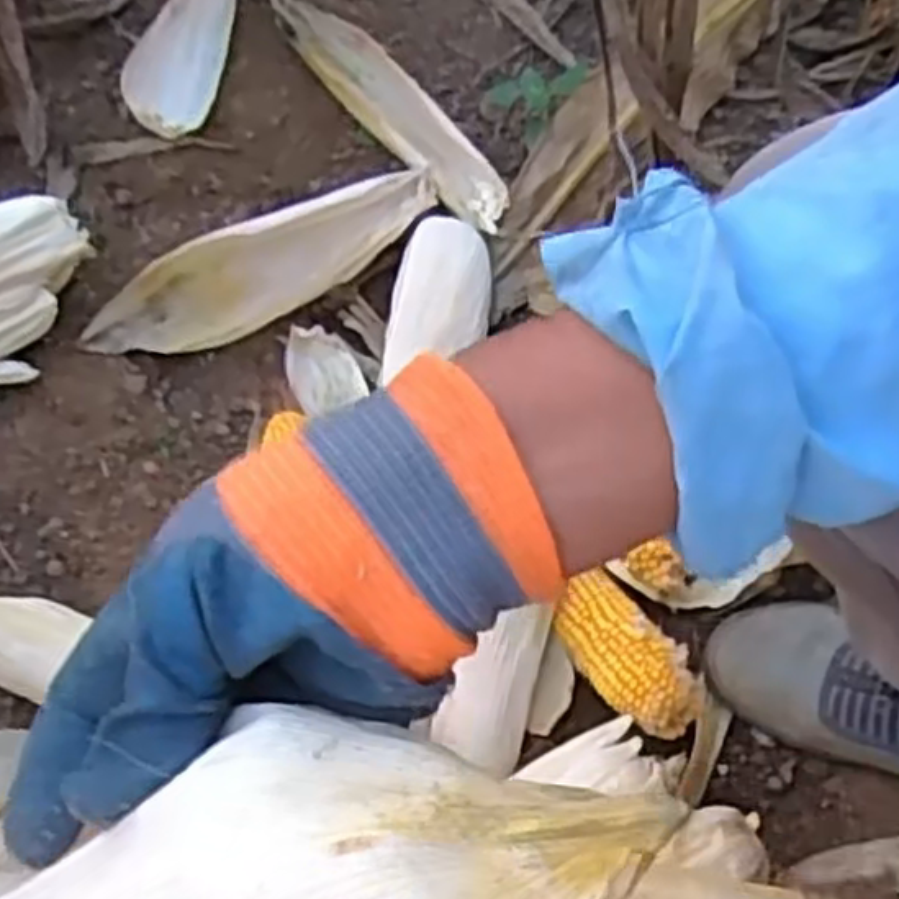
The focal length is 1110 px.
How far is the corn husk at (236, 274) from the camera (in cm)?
80.1
